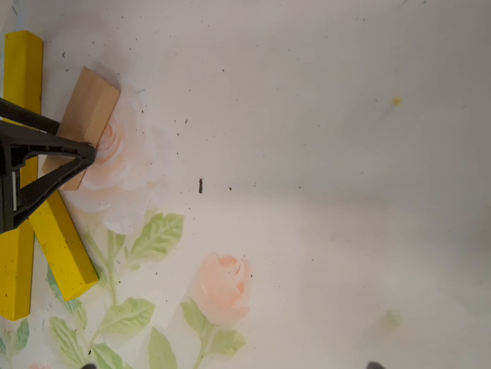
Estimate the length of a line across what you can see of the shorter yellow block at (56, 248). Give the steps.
True size ≈ 3.4 cm
Endpoints: (44, 254), (79, 238)
Apparent size = √((79 - 44)² + (254 - 238)²) = 38 px
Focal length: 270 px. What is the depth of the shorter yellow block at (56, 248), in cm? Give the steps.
Depth = focal length · true size / apparent size = 270 · 3.4 / 38 = 24.2 cm
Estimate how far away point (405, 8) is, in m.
0.15
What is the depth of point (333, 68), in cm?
16.2
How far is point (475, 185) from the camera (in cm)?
14.0
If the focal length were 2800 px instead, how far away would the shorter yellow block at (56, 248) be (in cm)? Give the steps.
Depth = focal length · true size / apparent size = 2800 · 3.4 / 38 = 250.5 cm
